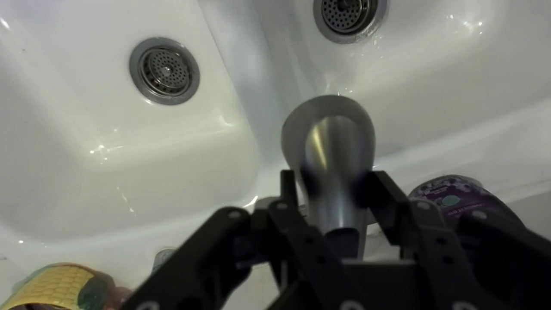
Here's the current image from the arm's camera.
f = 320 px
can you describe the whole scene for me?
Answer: a black gripper is reaching in from the bottom over a white double sink, seen from above. a shiny metal faucet sticks up in the middle, and each side has a round metal drain. there's a purple item near the right edge and something yellow and green in the lower left corner.
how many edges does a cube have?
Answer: twelve
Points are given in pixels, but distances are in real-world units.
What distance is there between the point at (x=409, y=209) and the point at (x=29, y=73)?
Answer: 61.5 cm
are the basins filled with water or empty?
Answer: empty
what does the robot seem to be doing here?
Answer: it seems to be working at the sink, with its gripper right by the faucet.
